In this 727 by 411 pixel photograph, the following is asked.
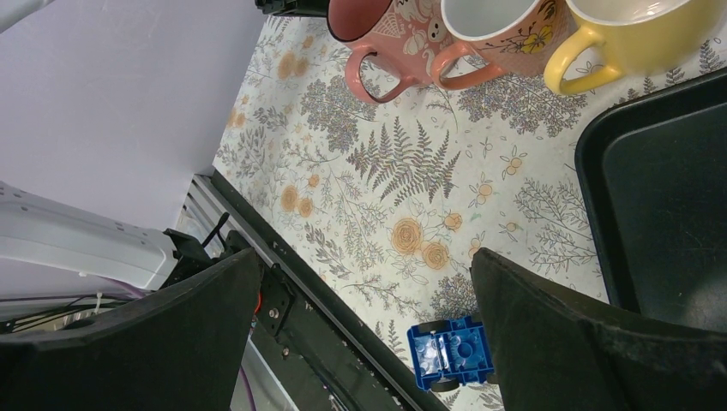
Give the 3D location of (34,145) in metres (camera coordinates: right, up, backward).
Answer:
(-0.515, 0.099, -0.568)

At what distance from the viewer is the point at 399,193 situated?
416mm

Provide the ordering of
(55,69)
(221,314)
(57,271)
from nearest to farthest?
(221,314)
(55,69)
(57,271)

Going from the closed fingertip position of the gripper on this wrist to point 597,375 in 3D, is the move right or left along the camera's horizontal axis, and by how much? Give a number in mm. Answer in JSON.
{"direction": "right", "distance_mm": 43}

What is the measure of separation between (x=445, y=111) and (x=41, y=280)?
0.742 meters

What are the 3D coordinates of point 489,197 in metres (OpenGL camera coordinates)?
(0.115, 0.012, -0.348)

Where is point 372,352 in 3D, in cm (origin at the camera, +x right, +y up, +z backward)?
(0.6, -16.4, -42.6)

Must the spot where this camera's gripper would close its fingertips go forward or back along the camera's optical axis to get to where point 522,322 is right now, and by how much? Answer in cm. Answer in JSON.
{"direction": "back", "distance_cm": 5.0}

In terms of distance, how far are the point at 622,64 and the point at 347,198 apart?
0.306 metres

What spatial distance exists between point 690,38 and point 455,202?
0.207 meters

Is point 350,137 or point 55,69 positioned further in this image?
point 55,69

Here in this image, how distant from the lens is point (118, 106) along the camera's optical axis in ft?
2.022

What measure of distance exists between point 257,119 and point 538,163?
0.467 metres

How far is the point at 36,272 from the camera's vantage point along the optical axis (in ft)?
2.088

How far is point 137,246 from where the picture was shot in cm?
41.6

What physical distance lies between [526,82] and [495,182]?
96mm

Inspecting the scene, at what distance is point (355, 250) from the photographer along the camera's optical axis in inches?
17.66

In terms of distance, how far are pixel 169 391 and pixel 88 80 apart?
67.5 cm

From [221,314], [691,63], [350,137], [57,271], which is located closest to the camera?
[221,314]

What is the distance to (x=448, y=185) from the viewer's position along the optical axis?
1.239 ft

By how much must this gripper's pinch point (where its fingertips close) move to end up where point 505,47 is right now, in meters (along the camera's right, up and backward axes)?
(0.101, 0.135, -0.116)

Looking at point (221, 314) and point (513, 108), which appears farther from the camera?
point (513, 108)

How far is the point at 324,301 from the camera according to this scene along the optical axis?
0.480 meters

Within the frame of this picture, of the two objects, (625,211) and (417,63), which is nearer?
(625,211)

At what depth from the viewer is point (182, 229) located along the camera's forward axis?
76.5 cm

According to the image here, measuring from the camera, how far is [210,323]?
0.102 meters

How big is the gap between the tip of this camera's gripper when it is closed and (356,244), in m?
0.301
